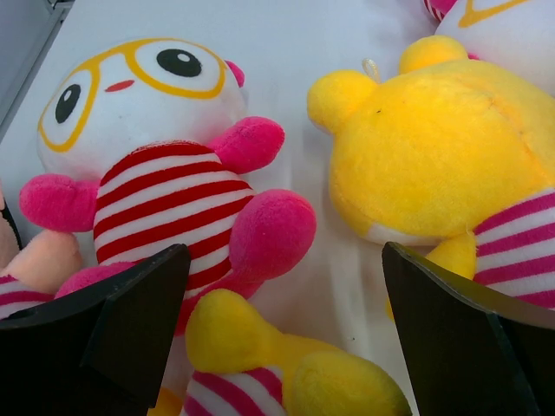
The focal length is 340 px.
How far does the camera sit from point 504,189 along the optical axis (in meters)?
0.135

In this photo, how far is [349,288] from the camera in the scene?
0.194 m

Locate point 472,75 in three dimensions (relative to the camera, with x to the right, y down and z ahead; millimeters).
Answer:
(88, -61, 155)

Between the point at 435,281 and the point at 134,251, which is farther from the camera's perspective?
the point at 134,251

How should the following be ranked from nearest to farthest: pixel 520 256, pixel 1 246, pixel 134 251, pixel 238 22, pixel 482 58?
1. pixel 520 256
2. pixel 134 251
3. pixel 1 246
4. pixel 482 58
5. pixel 238 22

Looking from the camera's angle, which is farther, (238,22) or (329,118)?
(238,22)

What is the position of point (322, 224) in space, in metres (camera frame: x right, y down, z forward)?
(0.025, 0.010, 0.215)

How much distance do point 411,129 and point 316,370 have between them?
4.25 inches

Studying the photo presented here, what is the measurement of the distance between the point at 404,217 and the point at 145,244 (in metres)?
0.118

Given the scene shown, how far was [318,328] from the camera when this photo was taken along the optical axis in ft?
0.607

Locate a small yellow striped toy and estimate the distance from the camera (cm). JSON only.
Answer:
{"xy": [259, 364], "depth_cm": 12.8}

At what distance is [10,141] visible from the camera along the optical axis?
0.273 meters

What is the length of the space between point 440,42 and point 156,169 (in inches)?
6.67

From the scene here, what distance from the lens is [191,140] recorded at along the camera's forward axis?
0.570ft

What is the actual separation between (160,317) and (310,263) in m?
0.104

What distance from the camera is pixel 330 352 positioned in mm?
113

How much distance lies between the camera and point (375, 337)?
0.180m

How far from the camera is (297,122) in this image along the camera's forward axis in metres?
0.258
